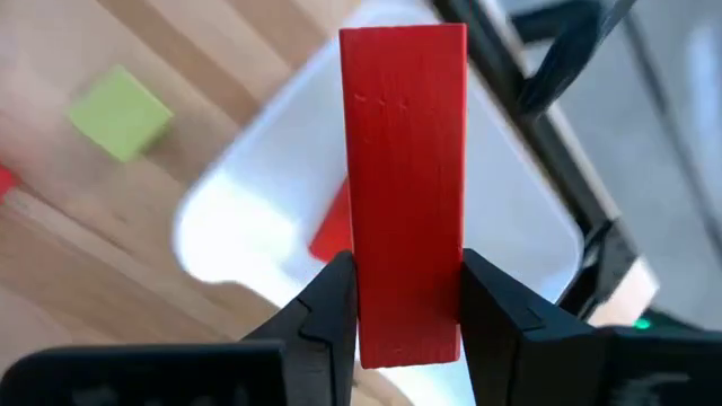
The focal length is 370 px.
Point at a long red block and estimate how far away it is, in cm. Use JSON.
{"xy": [402, 61], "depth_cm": 8.0}
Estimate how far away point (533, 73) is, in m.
0.266
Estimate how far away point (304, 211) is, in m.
0.235
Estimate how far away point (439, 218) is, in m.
0.089
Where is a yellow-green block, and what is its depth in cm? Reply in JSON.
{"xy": [121, 117], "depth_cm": 16.1}
